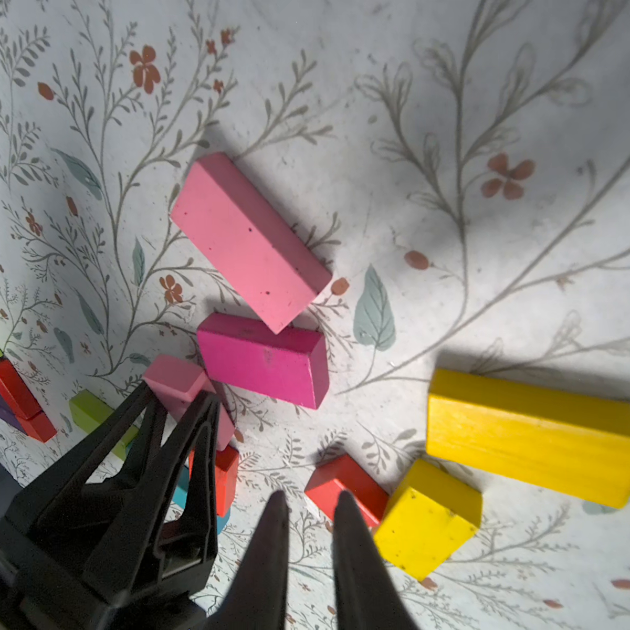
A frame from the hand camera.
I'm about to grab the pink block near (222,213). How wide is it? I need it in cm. About 3.2 cm
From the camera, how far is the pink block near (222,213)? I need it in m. About 0.126 m
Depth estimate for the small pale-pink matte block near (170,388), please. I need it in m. About 0.171 m
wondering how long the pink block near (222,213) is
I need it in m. About 0.060 m
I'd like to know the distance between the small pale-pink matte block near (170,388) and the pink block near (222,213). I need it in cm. About 8.9 cm
